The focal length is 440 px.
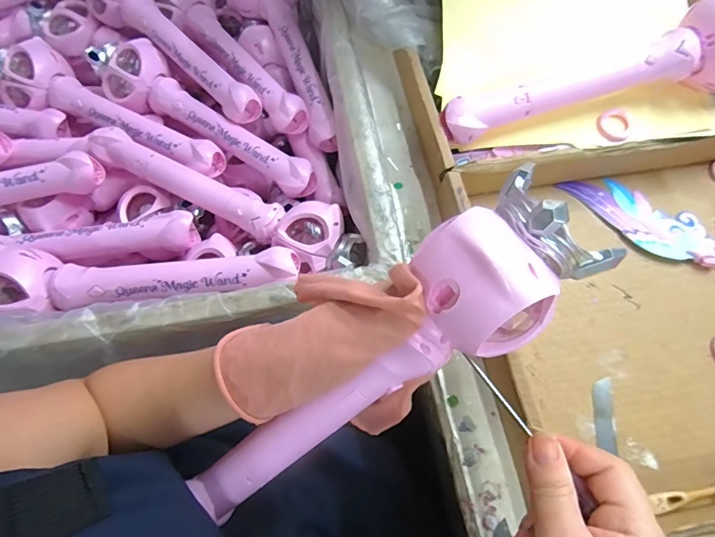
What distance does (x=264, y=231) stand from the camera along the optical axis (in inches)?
19.73

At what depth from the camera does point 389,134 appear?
1.757 feet

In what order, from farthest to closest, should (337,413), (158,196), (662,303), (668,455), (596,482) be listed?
(158,196)
(662,303)
(668,455)
(337,413)
(596,482)

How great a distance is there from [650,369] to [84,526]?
480 millimetres

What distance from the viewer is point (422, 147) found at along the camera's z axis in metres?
0.513

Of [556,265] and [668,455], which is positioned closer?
[556,265]

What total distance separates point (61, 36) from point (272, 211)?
44.9cm

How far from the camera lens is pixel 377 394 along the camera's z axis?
29.8cm

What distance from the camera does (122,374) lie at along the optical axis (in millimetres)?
343

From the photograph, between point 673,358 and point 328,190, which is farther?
point 328,190

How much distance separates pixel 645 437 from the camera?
1.373ft

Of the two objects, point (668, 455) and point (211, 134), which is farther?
point (211, 134)

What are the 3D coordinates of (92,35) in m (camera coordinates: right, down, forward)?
(-0.398, -0.348, 0.625)

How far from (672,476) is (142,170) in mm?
633

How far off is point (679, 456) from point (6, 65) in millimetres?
884

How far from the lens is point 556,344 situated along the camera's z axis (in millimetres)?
446

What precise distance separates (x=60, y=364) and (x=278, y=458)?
0.253 m

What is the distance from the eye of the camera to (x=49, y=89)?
552 millimetres

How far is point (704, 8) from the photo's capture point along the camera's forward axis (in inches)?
18.79

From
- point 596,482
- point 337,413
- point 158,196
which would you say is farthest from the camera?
point 158,196

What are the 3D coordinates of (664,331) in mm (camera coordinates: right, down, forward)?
(303, 62, 458)

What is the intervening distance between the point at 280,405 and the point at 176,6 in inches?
24.48

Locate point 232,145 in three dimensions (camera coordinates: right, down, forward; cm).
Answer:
(-16.4, -15.8, 55.4)
